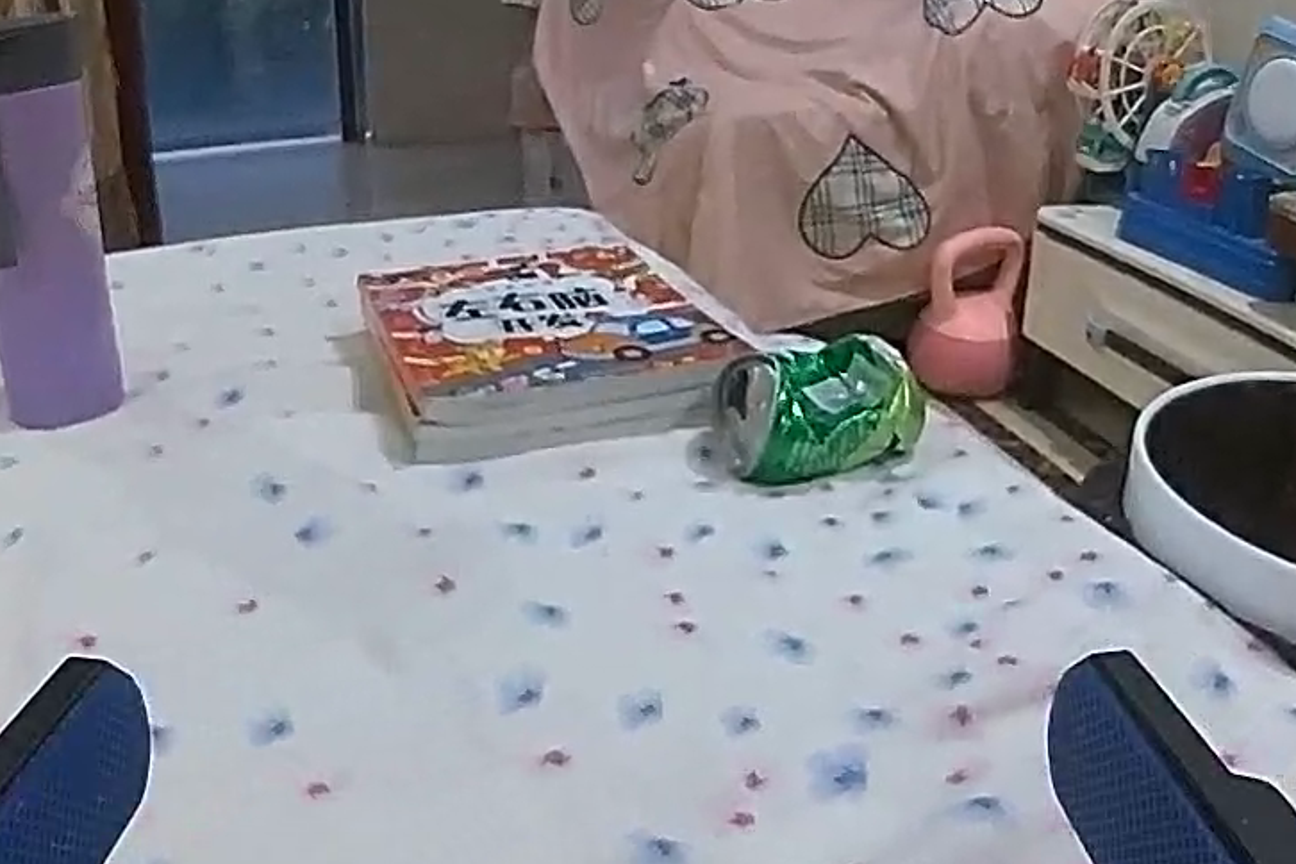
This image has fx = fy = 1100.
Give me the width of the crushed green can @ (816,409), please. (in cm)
From the image, the width of the crushed green can @ (816,409) is estimated at 9.1 cm.
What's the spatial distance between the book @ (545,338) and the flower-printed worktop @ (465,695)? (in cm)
From the book @ (545,338) to the flower-printed worktop @ (465,695) it is 22.9 cm.
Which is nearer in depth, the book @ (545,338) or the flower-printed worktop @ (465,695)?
Of the book @ (545,338) and the flower-printed worktop @ (465,695), nearest the camera position is the flower-printed worktop.
